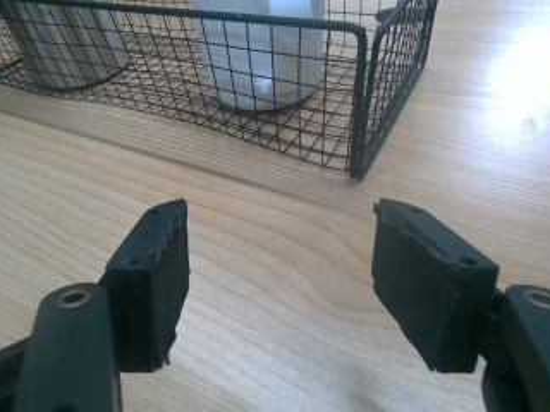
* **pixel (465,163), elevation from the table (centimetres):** 0.0
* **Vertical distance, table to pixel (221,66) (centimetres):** 3.7
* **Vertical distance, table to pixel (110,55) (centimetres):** 1.8
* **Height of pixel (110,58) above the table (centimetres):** 1.6
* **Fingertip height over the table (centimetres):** 5.1
